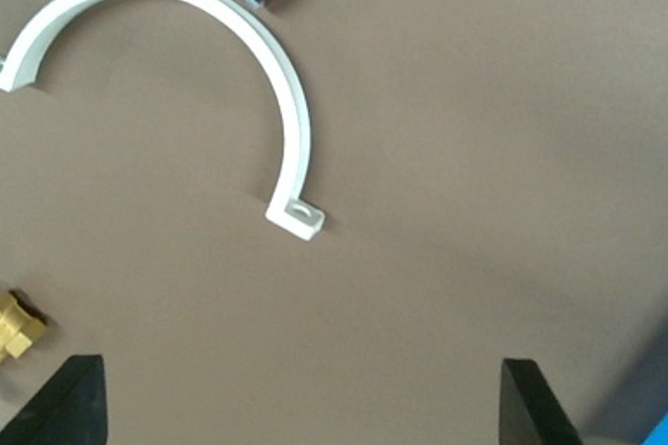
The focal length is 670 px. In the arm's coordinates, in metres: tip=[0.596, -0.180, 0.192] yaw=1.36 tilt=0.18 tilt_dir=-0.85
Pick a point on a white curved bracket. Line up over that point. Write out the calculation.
White curved bracket: pixel (14, 71)
Where the gripper would land: (365, 172)
Error right in the picture ≈ -0.177 m
Error up in the picture ≈ 0.056 m
Picture right, in the arm's axes = (cos(yaw), sin(yaw)) = (cos(1.36), sin(1.36)) = (0.209, 0.978)
Picture up, in the arm's axes = (-sin(yaw), cos(yaw)) = (-0.978, 0.209)
Move = error right * picture right + error up * picture up = -0.177 * (0.209, 0.978) + 0.056 * (-0.978, 0.209) = (-0.092, -0.161) m
Target = tip + move = (0.596, -0.180) + (-0.092, -0.161) = (0.504, -0.341) m
Length of the move = sqrt((-0.092)^2 + (-0.161)^2) = 0.185 m
Lined up already (within 0.02 m)? 0.185 >= 0.02, so no
